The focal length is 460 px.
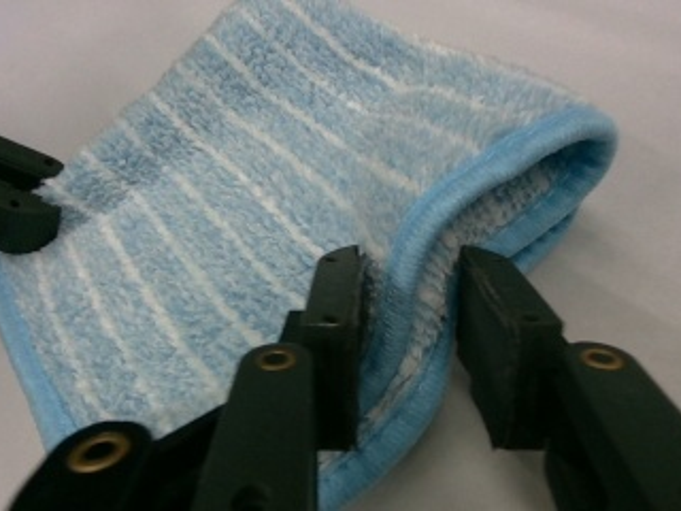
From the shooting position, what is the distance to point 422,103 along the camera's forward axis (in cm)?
10.3

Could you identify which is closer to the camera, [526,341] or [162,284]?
[526,341]

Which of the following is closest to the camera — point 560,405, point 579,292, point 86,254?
point 560,405

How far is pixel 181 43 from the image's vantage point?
9.21 inches

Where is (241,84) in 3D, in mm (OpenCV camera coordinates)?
(-34, -59, 161)

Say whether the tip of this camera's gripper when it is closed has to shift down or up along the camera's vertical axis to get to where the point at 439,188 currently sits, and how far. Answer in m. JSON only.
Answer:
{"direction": "up", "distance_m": 0.019}

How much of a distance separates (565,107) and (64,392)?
124 mm

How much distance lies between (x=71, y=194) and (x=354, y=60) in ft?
0.341

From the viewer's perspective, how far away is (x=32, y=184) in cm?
16.5

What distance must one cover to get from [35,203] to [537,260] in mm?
154

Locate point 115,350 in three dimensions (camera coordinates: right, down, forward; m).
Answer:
(-0.053, 0.022, 0.113)

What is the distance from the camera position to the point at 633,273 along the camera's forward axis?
111mm

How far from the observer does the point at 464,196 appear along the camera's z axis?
81mm

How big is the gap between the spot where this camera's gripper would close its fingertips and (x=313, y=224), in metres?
0.027

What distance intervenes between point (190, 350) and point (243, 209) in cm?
4.2

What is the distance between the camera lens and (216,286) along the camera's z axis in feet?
0.374

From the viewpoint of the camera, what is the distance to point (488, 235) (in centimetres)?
9.1

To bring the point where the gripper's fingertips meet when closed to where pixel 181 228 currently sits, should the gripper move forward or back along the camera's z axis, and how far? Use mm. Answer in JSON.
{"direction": "forward", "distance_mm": 24}

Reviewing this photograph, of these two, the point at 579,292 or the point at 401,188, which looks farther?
the point at 579,292

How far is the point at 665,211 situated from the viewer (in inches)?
4.55

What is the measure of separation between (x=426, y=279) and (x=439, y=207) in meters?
0.014

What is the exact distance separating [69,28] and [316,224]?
0.265m

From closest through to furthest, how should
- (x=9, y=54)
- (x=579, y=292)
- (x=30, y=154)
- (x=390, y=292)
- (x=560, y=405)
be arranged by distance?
(x=560, y=405) < (x=390, y=292) < (x=579, y=292) < (x=30, y=154) < (x=9, y=54)

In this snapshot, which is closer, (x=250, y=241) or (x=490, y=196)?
(x=490, y=196)

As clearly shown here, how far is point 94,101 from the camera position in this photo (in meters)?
0.233

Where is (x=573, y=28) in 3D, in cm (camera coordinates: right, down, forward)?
(8.2, -8.0, 15.7)

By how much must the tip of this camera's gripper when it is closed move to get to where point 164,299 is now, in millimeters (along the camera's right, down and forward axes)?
(-60, 4, 7)
